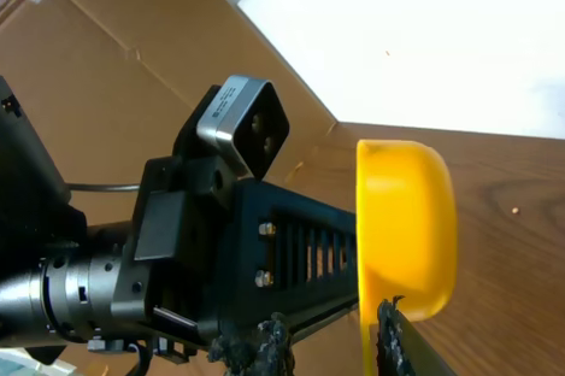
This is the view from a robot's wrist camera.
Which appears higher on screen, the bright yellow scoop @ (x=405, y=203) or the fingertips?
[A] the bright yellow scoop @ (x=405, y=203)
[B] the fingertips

[A]

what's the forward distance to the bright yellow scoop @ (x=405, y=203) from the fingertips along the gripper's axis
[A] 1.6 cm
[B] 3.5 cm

[B]

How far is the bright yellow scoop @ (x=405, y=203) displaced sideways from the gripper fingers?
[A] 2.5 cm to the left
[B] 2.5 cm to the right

[B]

